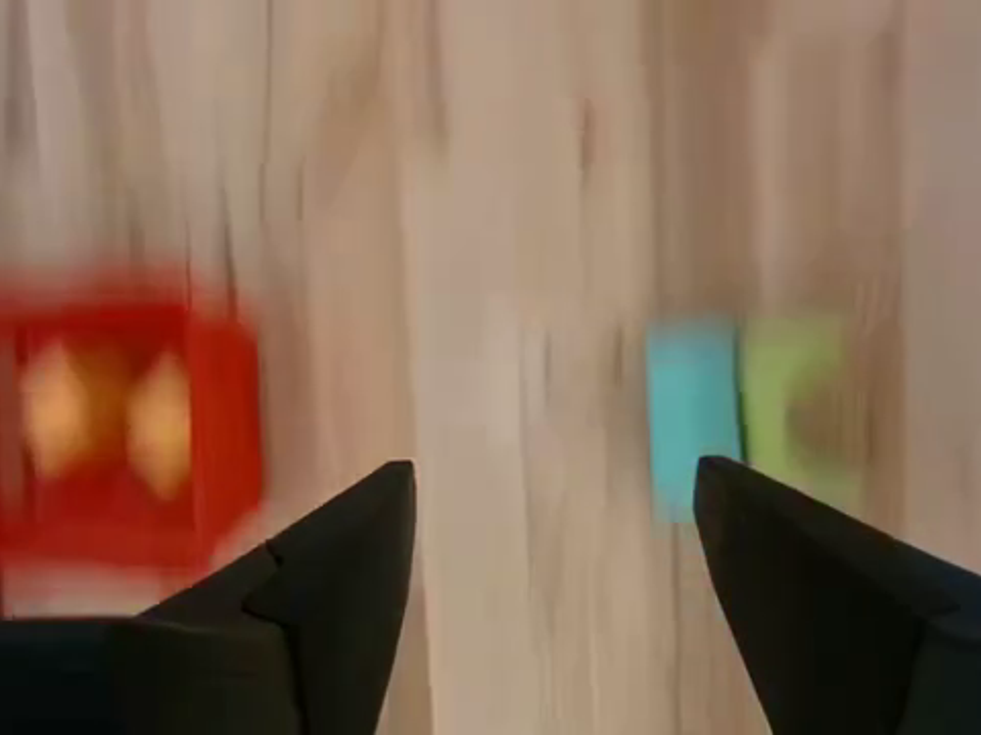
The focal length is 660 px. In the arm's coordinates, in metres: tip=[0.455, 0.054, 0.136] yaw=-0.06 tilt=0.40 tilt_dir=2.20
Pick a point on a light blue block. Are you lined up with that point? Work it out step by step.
Light blue block: pixel (691, 415)
Where the gripper would land: (621, 412)
Offset right in the image: about 0.024 m
Offset up in the image: about 0.001 m
Image right, in the arm's axes = (cos(yaw), sin(yaw)) = (cos(-0.06), sin(-0.06)) = (0.998, -0.060)
Image up, in the arm's axes = (-sin(yaw), cos(yaw)) = (0.060, 0.998)
Move = offset right * image right + offset up * image up = 0.024 * (0.998, -0.060) + 0.001 * (0.060, 0.998) = (0.024, 0.000) m
Target = tip + move = (0.455, 0.054) + (0.024, 0.000) = (0.479, 0.054) m
Distance to move = sqrt(0.024^2 + 0.000^2) = 0.024 m
Lined up (within 0.02 m)? 0.024 >= 0.02, so no
